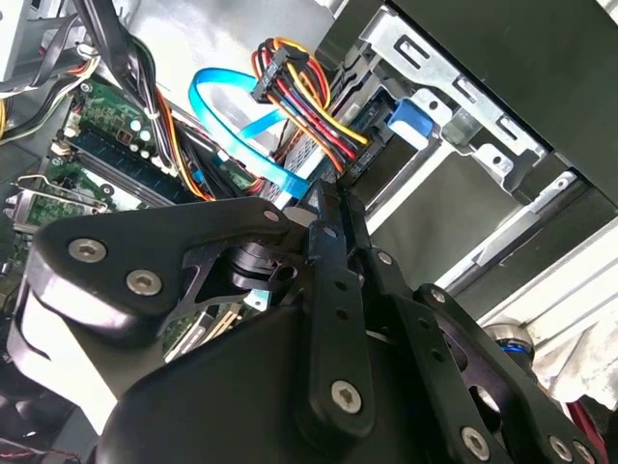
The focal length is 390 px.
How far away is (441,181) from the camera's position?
25.8 cm

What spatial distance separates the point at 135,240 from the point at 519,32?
0.123 meters

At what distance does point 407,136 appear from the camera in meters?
0.146

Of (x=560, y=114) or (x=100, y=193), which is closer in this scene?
(x=560, y=114)

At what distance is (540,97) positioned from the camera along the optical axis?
0.124 metres

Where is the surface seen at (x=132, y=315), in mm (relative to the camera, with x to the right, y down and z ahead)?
(-29, 14, 64)

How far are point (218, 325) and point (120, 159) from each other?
18.4cm

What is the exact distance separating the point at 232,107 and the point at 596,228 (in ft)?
0.810

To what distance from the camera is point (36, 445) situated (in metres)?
0.288

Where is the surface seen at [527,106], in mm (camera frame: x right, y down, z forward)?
(73, -41, 126)

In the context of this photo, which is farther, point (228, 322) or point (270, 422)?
point (228, 322)

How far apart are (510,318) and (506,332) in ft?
0.050

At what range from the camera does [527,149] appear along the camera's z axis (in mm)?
141

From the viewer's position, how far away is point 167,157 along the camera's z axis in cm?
25.9

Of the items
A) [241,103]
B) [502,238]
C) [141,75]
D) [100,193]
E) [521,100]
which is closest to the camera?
[521,100]

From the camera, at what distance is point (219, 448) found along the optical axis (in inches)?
2.13

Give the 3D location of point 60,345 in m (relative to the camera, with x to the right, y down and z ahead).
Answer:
(-0.043, 0.020, 0.066)

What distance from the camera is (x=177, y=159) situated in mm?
251

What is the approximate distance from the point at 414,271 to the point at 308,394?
18.8 centimetres

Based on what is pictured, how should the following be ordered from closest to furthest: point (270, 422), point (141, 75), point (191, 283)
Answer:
point (270, 422), point (191, 283), point (141, 75)

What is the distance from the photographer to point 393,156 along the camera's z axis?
159 mm

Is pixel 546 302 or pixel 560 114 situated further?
pixel 546 302

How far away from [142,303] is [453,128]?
0.446 ft
